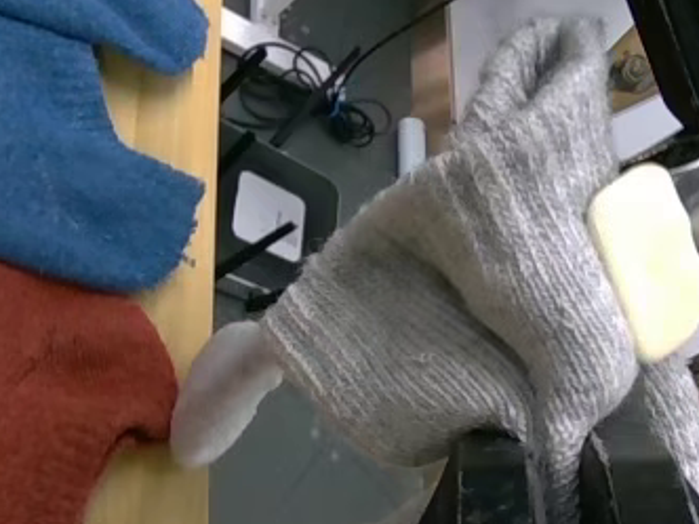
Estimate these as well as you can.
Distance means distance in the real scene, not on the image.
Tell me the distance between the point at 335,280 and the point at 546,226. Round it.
1 in

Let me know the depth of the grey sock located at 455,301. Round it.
4 in

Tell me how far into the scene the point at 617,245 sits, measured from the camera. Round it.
4 in

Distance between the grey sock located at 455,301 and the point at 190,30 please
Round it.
11 in

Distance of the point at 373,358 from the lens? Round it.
4 in

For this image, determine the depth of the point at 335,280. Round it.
4 in

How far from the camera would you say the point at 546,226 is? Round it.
3 in

